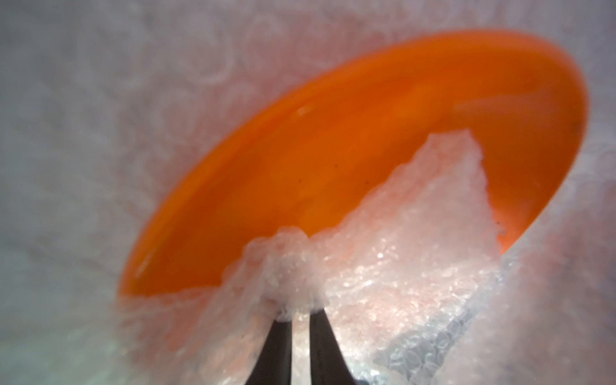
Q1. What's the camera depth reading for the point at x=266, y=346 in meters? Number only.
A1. 0.068

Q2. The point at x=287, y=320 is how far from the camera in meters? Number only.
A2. 0.081

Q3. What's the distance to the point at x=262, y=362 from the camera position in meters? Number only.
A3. 0.062

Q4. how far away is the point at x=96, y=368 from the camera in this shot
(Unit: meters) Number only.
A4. 0.085

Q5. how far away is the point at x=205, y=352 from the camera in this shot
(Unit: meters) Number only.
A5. 0.088

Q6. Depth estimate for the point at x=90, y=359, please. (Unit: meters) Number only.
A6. 0.083

